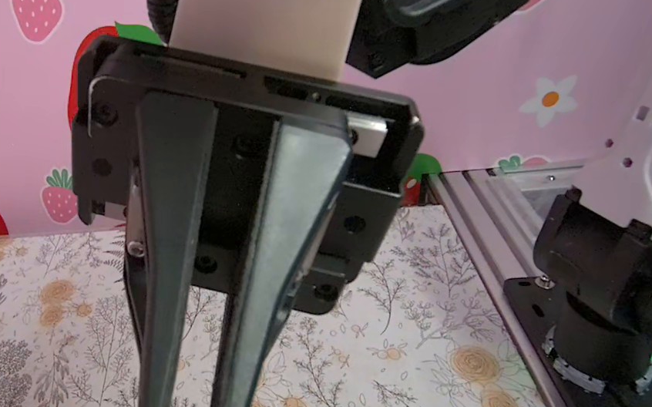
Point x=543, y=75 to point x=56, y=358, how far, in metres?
0.642 m
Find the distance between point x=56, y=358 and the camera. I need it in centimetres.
49.3 cm
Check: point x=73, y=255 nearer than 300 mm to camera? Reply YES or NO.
NO
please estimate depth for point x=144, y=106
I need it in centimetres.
12.7 cm
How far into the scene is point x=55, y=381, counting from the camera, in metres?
0.472 m
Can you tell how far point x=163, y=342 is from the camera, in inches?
4.0 in
